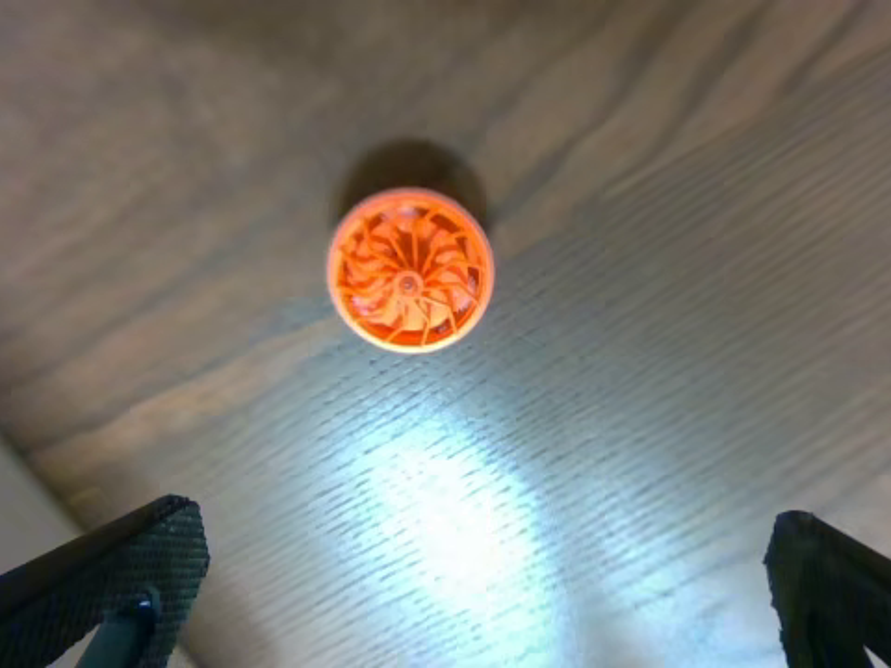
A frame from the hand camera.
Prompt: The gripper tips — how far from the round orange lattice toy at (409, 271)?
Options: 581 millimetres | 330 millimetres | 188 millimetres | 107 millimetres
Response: 107 millimetres

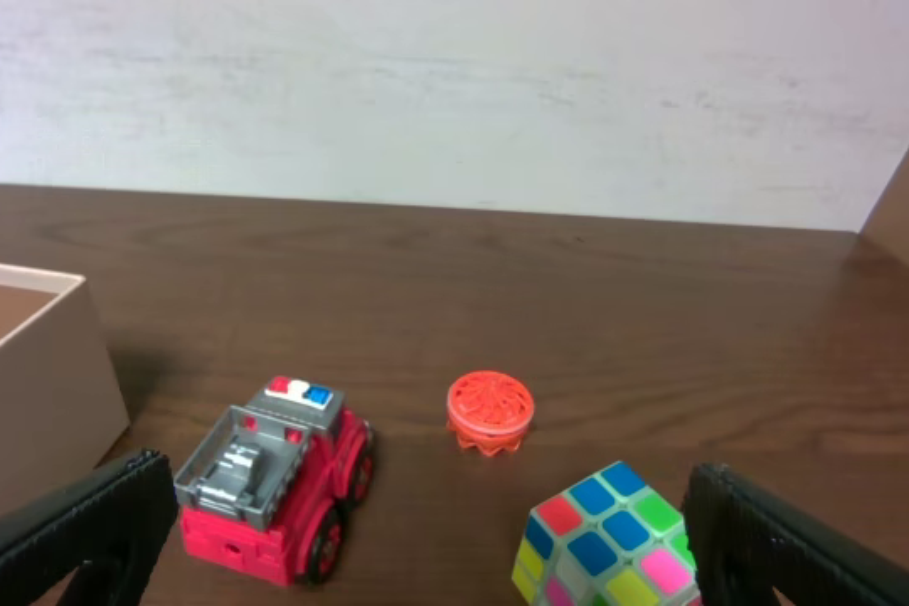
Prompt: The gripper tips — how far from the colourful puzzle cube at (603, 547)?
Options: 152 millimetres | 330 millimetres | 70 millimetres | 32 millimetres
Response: 152 millimetres

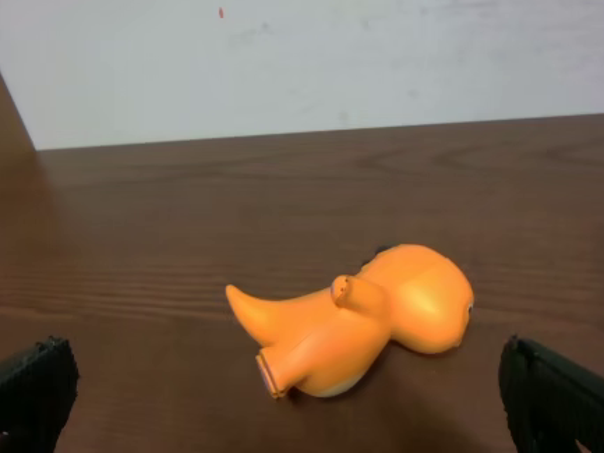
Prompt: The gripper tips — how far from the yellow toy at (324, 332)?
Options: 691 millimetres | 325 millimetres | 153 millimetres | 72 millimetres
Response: 153 millimetres

